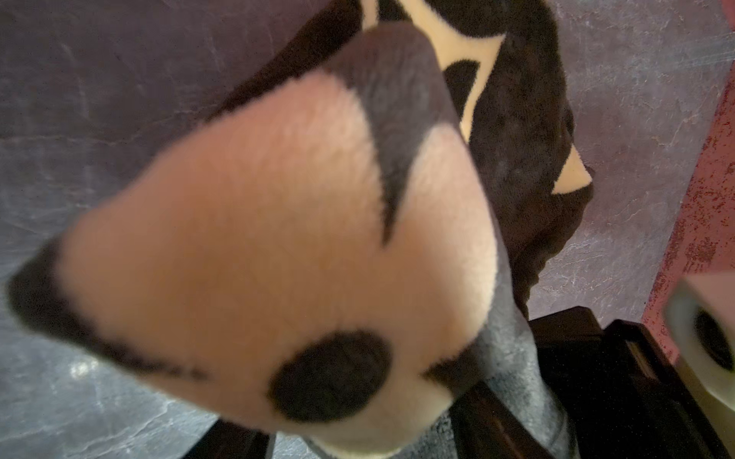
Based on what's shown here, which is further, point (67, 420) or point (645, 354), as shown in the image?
point (645, 354)

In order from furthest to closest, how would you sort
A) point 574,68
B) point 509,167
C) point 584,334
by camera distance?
point 574,68
point 509,167
point 584,334

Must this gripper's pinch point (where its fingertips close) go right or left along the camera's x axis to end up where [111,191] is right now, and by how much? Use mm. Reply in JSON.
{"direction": "left", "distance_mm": 100}

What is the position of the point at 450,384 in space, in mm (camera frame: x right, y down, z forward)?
(25, 43, 75)

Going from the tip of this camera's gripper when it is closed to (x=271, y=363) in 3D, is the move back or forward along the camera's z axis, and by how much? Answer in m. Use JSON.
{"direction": "back", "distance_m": 0.035}

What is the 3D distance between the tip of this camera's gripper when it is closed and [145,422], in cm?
11.6

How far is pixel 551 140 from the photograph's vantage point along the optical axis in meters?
0.203

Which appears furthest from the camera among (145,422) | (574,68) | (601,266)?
(601,266)

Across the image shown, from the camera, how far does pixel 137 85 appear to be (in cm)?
9.9

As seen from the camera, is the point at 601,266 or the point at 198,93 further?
the point at 601,266

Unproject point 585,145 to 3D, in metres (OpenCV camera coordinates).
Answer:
(0.226, -0.078, 0.262)

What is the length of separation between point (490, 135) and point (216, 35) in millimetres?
161

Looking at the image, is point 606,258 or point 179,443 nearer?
point 179,443

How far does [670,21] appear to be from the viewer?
0.290 m

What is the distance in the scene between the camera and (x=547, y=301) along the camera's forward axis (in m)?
0.294

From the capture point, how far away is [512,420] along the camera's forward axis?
0.214 feet

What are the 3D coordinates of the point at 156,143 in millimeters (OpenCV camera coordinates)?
(-85, -32, 105)

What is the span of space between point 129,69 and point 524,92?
0.220 meters

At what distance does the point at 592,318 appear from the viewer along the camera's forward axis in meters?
0.158

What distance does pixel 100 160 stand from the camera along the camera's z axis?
0.322 ft

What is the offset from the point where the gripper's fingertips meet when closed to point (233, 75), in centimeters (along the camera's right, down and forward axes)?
(-5.7, -11.2, 1.7)

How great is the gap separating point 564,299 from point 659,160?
0.247 meters

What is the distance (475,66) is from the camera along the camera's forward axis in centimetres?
15.3

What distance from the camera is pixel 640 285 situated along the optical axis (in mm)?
442

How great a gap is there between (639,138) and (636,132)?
12 millimetres

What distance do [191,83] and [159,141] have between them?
0.026 meters

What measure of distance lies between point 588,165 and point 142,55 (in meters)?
0.366
